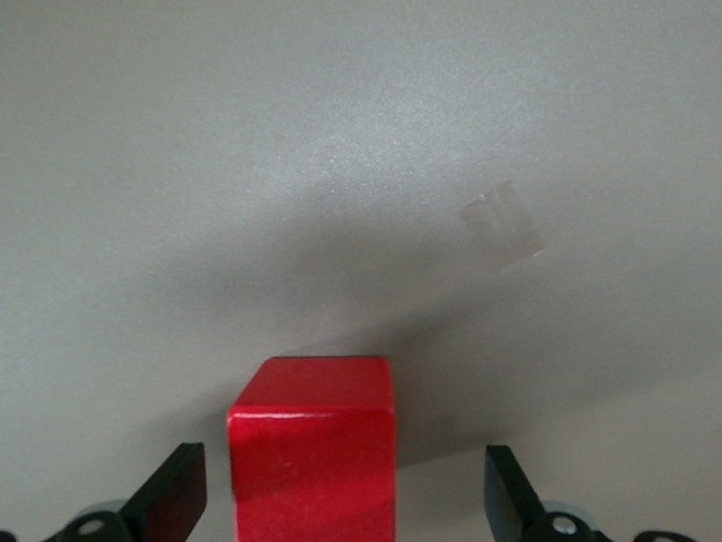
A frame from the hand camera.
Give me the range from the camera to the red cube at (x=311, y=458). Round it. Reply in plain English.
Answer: The depth of the red cube at (x=311, y=458) is 14 centimeters.
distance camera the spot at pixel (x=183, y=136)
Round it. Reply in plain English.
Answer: Looking through the camera, the spot at pixel (x=183, y=136) is about 18 centimeters away.
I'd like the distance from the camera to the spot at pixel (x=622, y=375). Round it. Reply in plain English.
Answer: In camera coordinates, the spot at pixel (x=622, y=375) has a depth of 18 centimeters.
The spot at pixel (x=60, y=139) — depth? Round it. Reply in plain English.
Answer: From the viewpoint of this photo, the spot at pixel (x=60, y=139) is 18 centimeters away.
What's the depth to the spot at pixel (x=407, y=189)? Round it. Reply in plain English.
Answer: The distance from the camera to the spot at pixel (x=407, y=189) is 18 centimeters.
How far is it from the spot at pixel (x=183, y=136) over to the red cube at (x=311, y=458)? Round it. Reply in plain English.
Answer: The direct distance between the spot at pixel (x=183, y=136) and the red cube at (x=311, y=458) works out to 12 centimeters.
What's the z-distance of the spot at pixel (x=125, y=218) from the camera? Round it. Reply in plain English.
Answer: The spot at pixel (x=125, y=218) has a depth from the camera of 18 centimeters.
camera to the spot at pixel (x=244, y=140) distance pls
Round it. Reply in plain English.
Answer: Measured from the camera, the spot at pixel (x=244, y=140) is 18 centimeters away.
